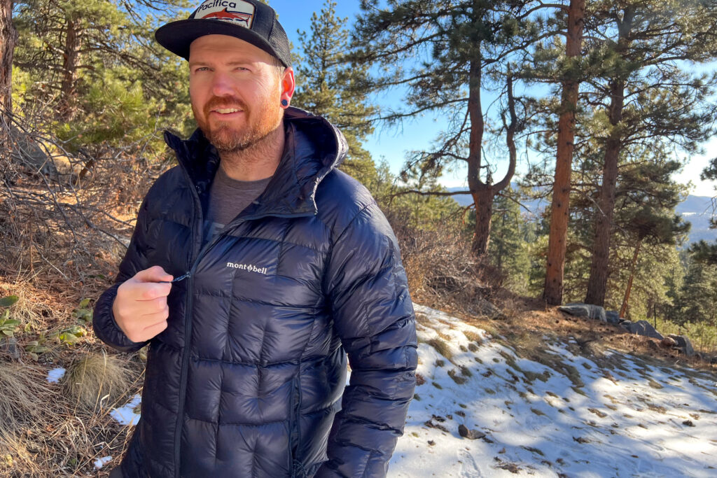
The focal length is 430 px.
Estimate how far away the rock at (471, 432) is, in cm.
387.5
